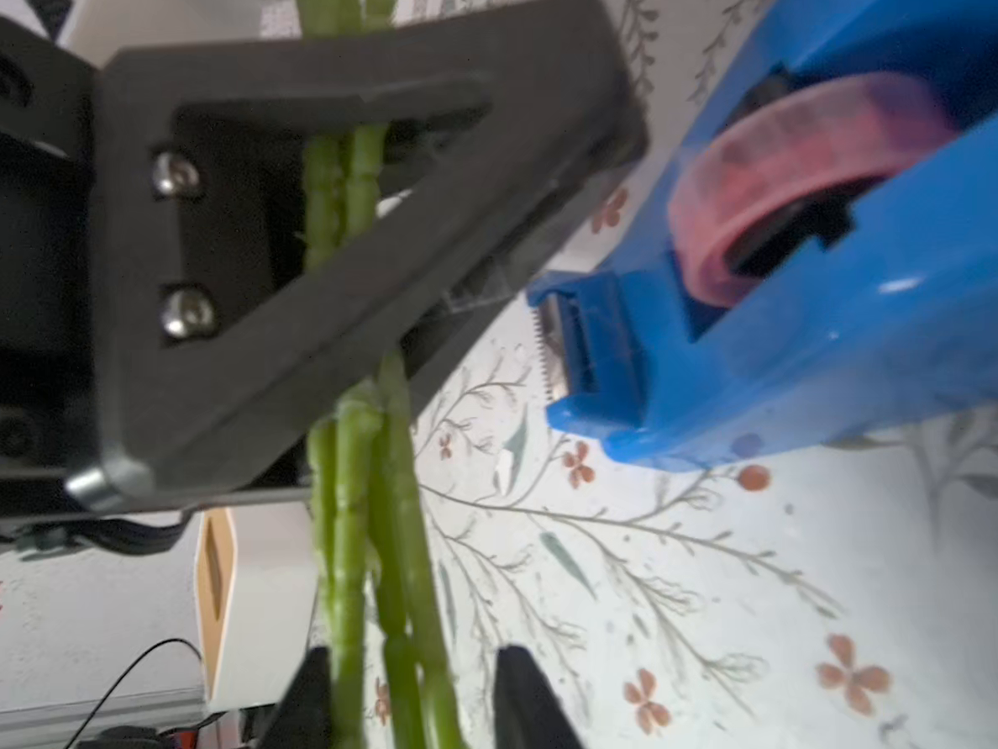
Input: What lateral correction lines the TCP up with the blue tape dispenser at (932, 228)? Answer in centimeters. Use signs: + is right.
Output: +6.1
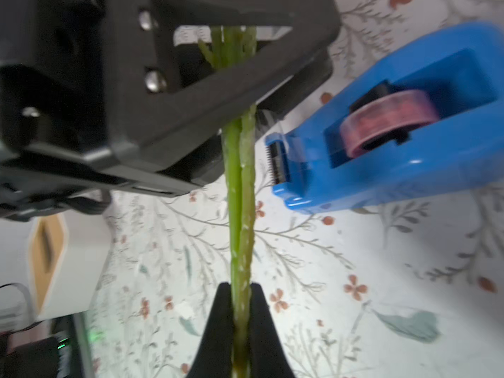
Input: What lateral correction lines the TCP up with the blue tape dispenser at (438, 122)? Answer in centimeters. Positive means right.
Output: +7.6
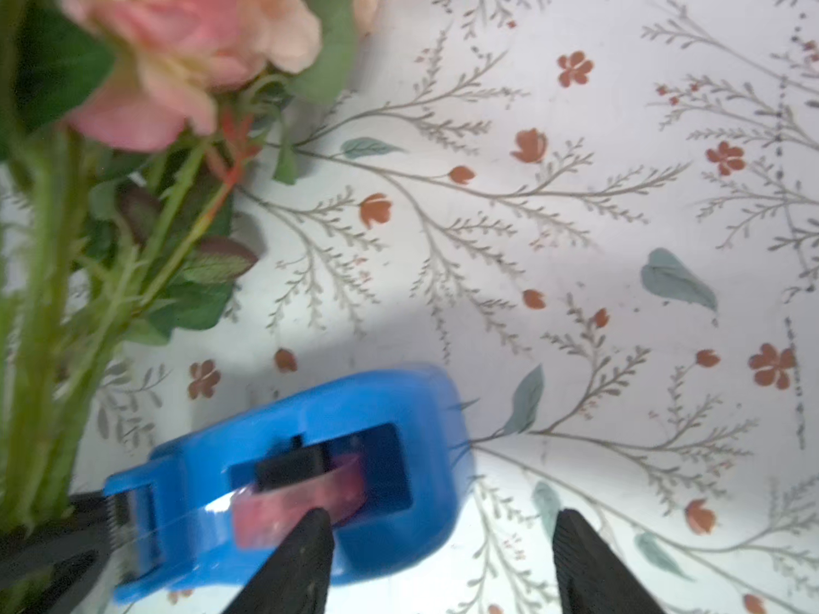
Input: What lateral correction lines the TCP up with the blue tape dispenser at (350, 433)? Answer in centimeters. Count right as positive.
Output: -2.7
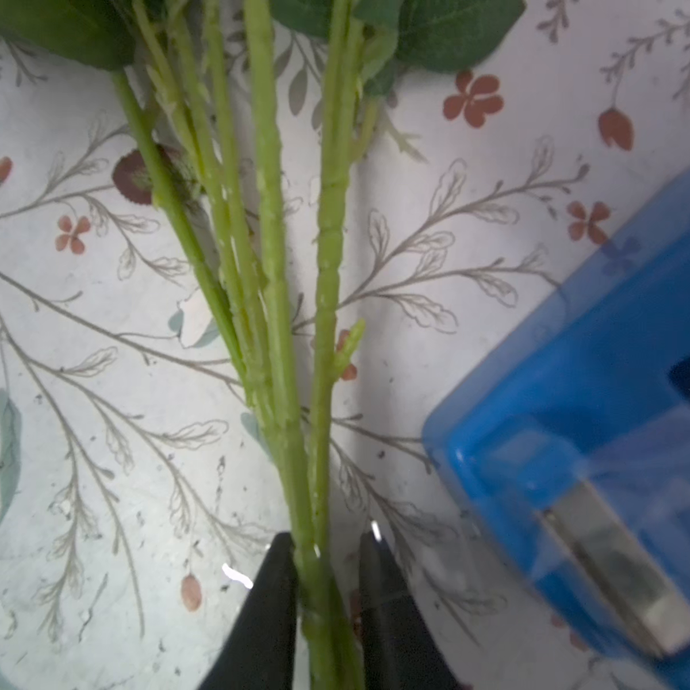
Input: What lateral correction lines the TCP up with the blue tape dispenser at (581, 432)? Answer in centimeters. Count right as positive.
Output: +4.7
